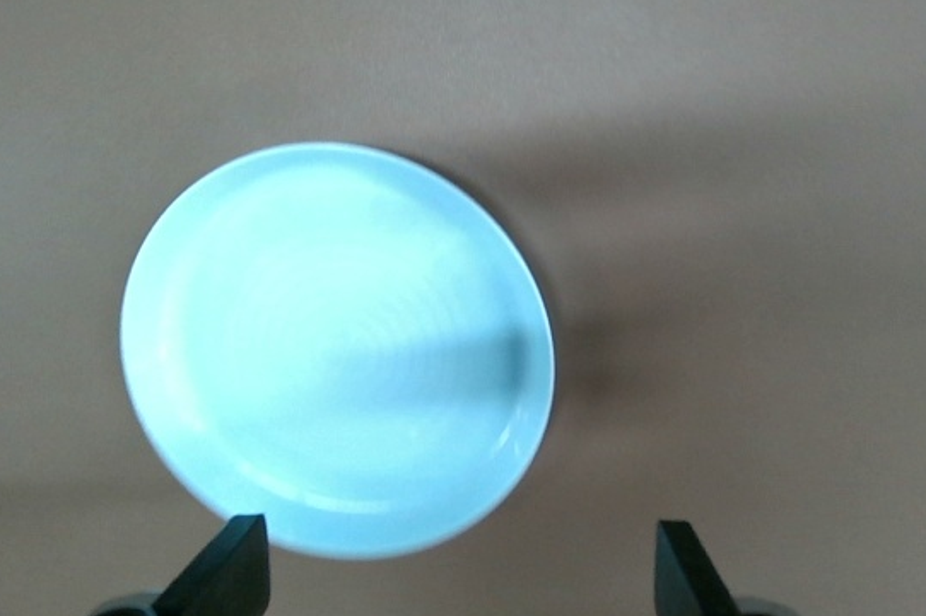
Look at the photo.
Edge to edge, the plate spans 18.8 cm.
